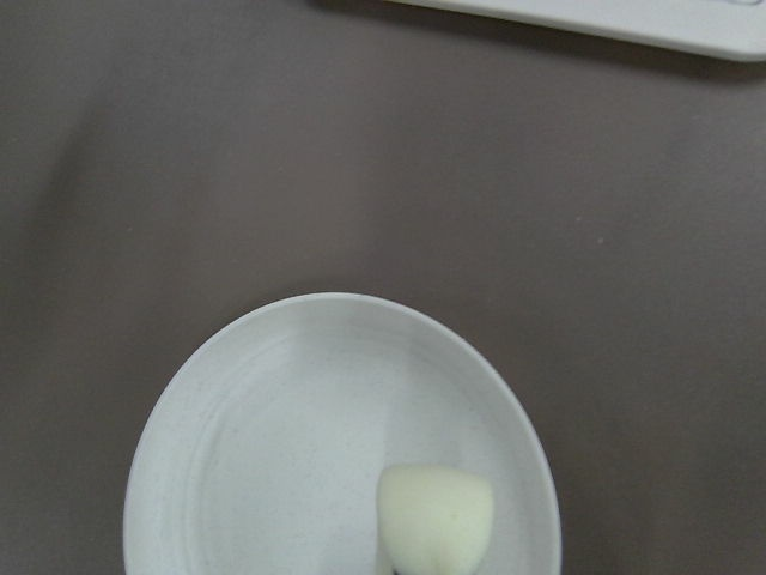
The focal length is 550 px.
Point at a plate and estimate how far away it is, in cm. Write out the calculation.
Location: (272, 434)
Edge pixels: (143, 434), (534, 434)
Span in pixels = 534 - 143 = 391 px
Physical span ≈ 18.6 cm
Distance = focal length · physical span / span in pixels = 550 · 18.6 / 391 = 26.2 cm
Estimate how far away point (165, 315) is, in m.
0.320
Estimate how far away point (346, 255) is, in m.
0.298
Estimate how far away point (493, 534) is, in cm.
24.2
